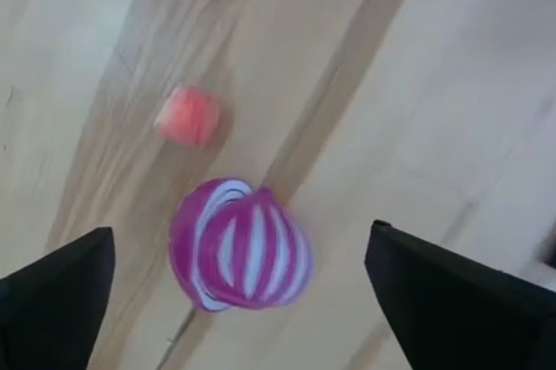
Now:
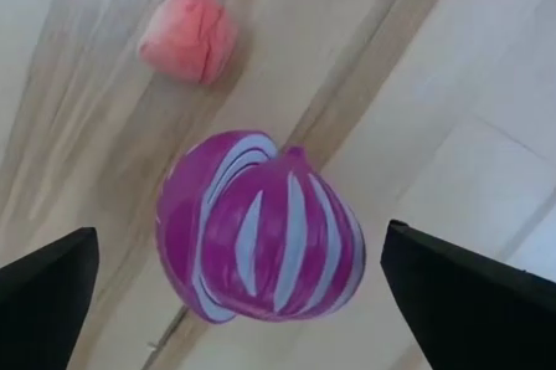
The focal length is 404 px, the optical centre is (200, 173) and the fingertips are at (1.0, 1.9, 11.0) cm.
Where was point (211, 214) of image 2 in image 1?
[203, 234]
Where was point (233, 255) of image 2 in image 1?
[218, 261]
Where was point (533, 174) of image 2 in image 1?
[441, 201]
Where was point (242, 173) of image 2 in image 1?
[225, 206]
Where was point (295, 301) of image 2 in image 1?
[260, 291]
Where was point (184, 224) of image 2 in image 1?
[185, 241]
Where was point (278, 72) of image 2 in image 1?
[251, 137]
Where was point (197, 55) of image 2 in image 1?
[192, 130]
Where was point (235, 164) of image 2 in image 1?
[219, 200]
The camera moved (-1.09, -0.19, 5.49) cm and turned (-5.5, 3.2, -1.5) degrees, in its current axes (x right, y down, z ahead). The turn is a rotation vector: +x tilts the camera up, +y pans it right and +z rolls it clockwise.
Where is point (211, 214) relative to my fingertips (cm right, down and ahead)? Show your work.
In image 1: (203, 234)
Lens distortion: small
Corrected for the turn = (203, 234) rotated by (5.5, -3.2, 1.5) degrees = (179, 195)
Shift in x = 179 − 211 = -32 px
Pixels from centre = 179 − 200 = -21 px
Depth = (focal length × move right − pixels from centre × move ahead) / shift = (404 × (-1.09) − (-21) × 5.49) / (-32) = (-440.36 − (-115.29)) / (-32) = -325.07 / (-32) = 10.2 cm
Right of the camera = (x − centre x) × depth / focal length = (211 − 200) × 10.2 / 404 = 0.3 cm
Down from the camera = (y − centre y) × depth / focal length = (214 − 173) × 10.2 / 404 = 1.0 cm
From the fingertips = (right, down, depth) − fingertips = (0.3, 1.0, 10.2) − (1.0, 1.9, 11.0) = (-0.7, -0.9, -0.8) cm
Between the fingers? maybe
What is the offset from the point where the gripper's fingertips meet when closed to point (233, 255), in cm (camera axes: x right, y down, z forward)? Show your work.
In image 1: (218, 261)
Lens distortion: small
Corrected for the turn = (218, 261) rotated by (5.5, -3.2, 1.5) degrees = (194, 221)
Shift in x = 194 − 233 = -39 px
Pixels from centre = 194 − 200 = -6 px
Depth = (focal length × move right − pixels from centre × move ahead) / shift = (404 × (-1.09) − (-6) × 5.49) / (-39) = (-440.36 − (-32.94)) / (-39) = -407.42 / (-39) = 10.4 cm
Right of the camera = (x − centre x) × depth / focal length = (233 − 200) × 10.4 / 404 = 0.8 cm
Down from the camera = (y − centre y) × depth / focal length = (255 − 173) × 10.4 / 404 = 2.1 cm
From the fingertips = (right, down, depth) − fingertips = (0.8, 2.1, 10.4) − (1.0, 1.9, 11.0) = (-0.2, 0.2, -0.6) cm
Between the fingers? yes
